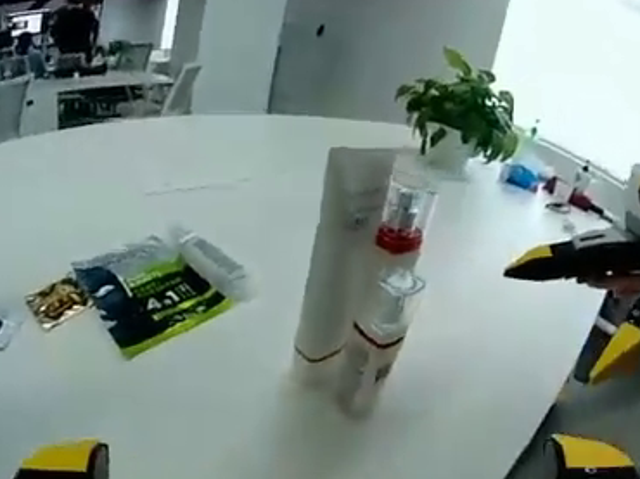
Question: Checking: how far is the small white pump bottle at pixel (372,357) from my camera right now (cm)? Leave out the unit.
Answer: 23

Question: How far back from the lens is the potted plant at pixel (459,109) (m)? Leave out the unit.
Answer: 0.96

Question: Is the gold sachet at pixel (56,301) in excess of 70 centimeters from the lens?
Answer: No.

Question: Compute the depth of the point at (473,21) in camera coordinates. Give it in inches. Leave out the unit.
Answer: 87

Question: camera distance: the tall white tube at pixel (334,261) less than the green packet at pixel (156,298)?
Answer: Yes.

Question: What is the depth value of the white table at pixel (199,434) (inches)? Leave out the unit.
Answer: 9

